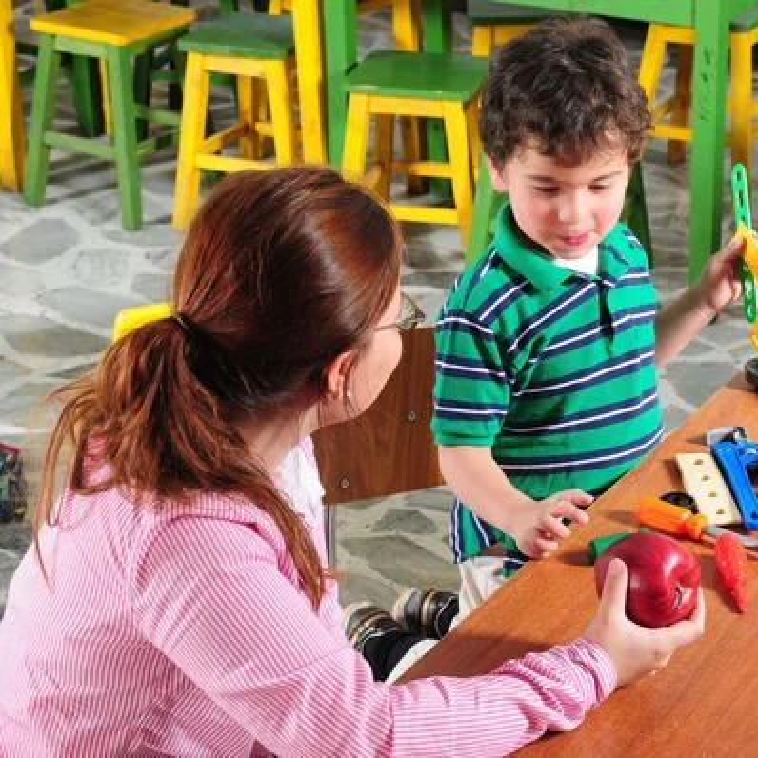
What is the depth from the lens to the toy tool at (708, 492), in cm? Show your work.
Edges: (688, 452), (723, 525)
Actual size across the line of sight ~ 8.6 cm
Size in the image = sqrt((723 - 688)**2 + (525 - 452)**2) = 81 px
Focal length ~ 1590 px
Depth = focal length * actual size / size in the image = 1590 * 8.6 / 81 = 168.8 cm
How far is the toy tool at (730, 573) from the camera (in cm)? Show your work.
Edges: (733, 536), (737, 611)
Actual size across the line of sight ~ 7.4 cm
Size in the image = sqrt((737 - 733)**2 + (611 - 536)**2) = 75 px
Depth = focal length * actual size / size in the image = 1590 * 7.4 / 75 = 156.9 cm
